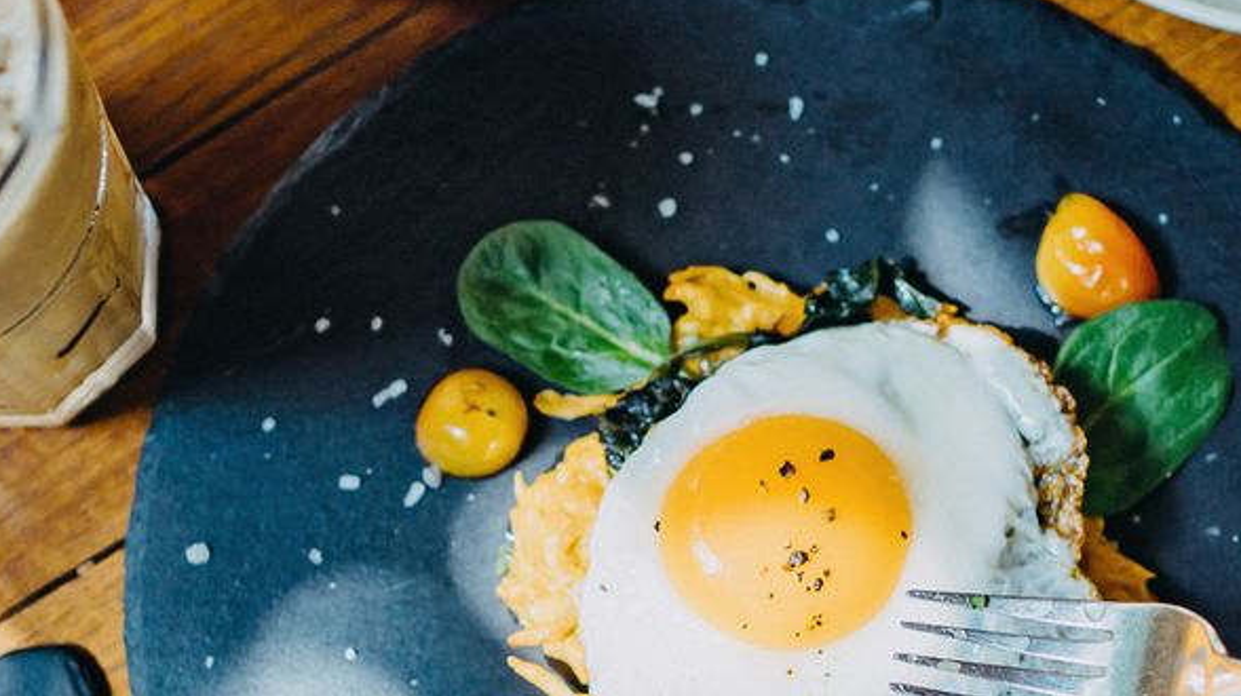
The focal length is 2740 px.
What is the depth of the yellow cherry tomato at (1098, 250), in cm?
54.5
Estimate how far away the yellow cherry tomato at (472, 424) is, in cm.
54.8
